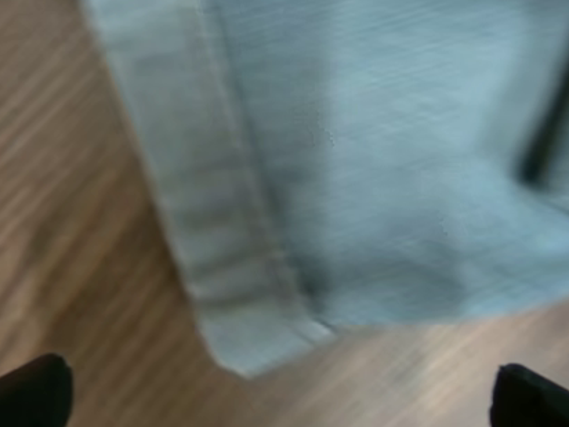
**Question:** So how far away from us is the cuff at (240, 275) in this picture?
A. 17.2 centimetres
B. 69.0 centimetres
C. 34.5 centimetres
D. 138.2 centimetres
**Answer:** A

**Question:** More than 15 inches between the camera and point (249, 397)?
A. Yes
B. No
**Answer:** B

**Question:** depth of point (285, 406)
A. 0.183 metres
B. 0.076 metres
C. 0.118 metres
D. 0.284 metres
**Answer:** A

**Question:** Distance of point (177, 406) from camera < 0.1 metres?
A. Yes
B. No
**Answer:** B

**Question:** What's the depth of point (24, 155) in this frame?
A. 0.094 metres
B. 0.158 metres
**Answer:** B

